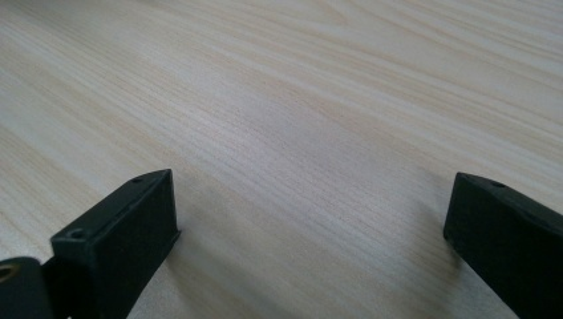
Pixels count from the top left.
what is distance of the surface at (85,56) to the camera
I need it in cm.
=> 14 cm.
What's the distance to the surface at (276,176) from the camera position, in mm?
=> 108 mm.
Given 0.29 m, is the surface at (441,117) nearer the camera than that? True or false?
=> True.
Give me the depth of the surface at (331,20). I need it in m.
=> 0.15 m.
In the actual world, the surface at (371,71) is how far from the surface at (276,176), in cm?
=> 7 cm.
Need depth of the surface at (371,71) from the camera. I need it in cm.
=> 13 cm.
